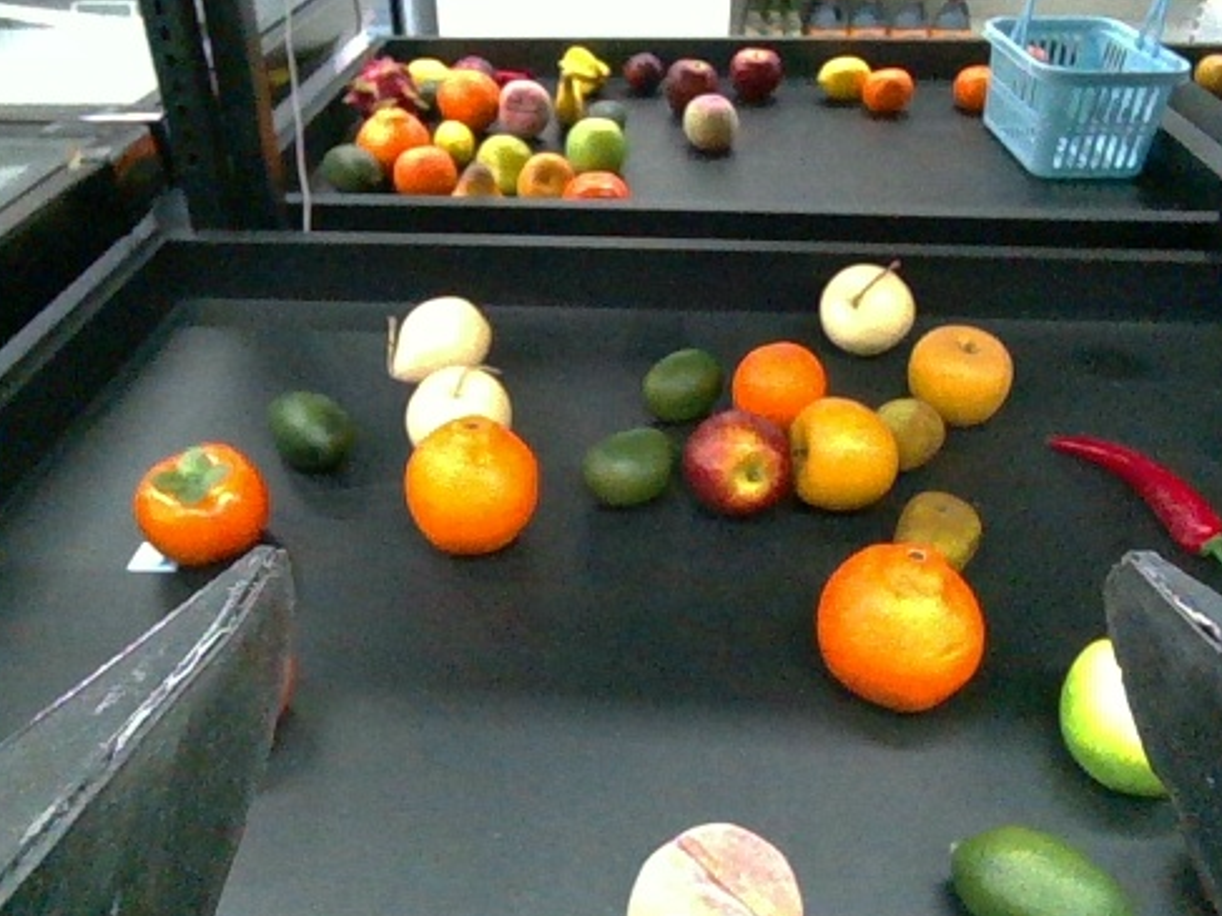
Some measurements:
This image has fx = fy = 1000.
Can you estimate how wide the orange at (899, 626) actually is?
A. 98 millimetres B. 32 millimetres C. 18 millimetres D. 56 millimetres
A.
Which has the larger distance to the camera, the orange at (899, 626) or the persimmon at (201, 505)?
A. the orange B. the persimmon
B.
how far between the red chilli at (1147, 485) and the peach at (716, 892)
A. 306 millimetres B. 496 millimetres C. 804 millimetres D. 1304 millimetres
B.
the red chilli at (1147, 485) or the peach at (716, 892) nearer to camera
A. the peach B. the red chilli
A.
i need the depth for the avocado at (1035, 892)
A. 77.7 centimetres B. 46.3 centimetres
B.
